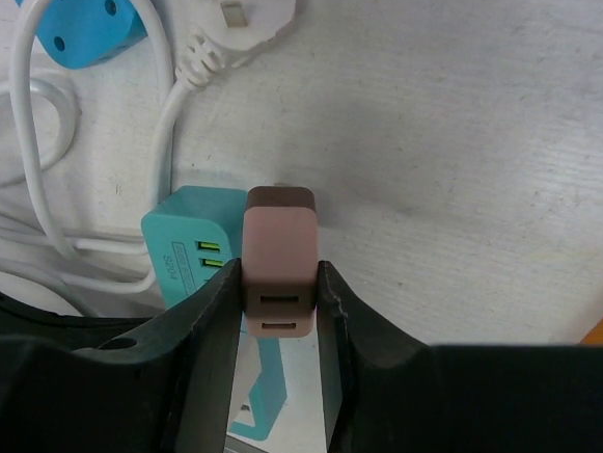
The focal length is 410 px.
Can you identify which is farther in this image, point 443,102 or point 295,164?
point 295,164

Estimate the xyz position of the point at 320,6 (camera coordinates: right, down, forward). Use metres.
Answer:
(0.007, -0.081, 0.148)

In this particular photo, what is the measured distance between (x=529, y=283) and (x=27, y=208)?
0.301 meters

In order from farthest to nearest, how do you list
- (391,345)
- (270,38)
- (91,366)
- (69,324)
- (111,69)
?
(69,324) → (111,69) → (270,38) → (391,345) → (91,366)

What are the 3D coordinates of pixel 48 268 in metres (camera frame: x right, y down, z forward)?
(-0.188, 0.031, 0.298)

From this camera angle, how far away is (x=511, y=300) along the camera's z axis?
181 millimetres

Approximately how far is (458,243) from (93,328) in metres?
0.201

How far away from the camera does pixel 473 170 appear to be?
15.9cm

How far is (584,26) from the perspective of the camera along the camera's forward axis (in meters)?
0.126

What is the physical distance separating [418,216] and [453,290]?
0.135 ft

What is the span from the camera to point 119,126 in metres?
0.209

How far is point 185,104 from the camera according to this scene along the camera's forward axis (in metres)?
0.189

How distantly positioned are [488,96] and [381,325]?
10.1cm

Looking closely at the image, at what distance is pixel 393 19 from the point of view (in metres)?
0.143

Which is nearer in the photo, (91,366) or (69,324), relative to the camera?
(91,366)

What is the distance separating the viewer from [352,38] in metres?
0.150

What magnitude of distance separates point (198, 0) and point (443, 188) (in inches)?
4.51

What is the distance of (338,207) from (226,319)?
10.4cm

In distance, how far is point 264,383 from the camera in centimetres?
23.5

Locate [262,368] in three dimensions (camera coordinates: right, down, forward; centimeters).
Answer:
(-2.2, 8.0, 22.8)

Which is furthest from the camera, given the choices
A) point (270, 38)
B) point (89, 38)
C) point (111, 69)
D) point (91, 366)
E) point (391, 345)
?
point (111, 69)

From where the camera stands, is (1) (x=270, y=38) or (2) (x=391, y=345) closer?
(2) (x=391, y=345)

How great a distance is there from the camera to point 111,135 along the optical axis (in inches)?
8.40
